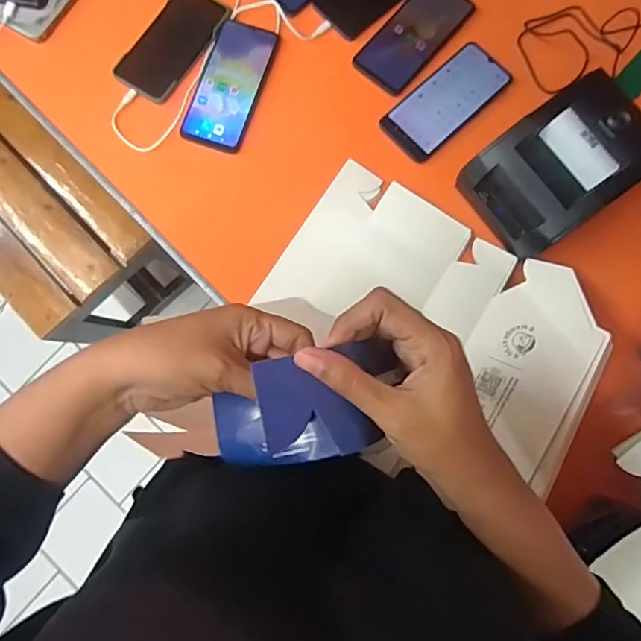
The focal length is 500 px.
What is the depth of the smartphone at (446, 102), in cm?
60.9
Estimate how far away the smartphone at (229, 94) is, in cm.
61.0
